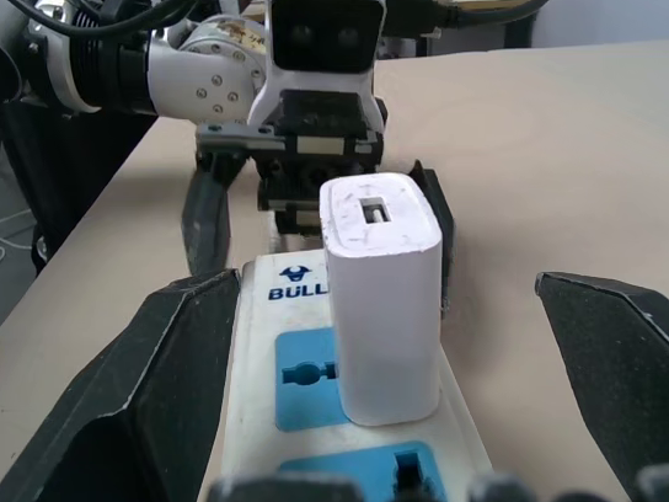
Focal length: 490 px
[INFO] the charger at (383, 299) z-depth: 9 centimetres
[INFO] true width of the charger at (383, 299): 2 centimetres
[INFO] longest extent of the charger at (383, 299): 6 centimetres
